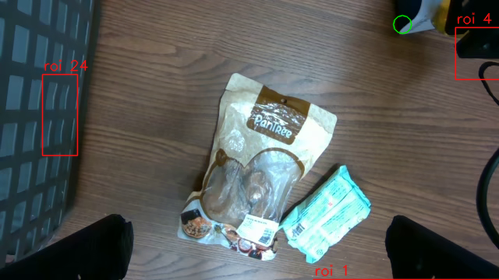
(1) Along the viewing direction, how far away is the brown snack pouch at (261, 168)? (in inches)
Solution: approx. 13.1 inches
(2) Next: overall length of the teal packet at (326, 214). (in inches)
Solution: approx. 4.8 inches
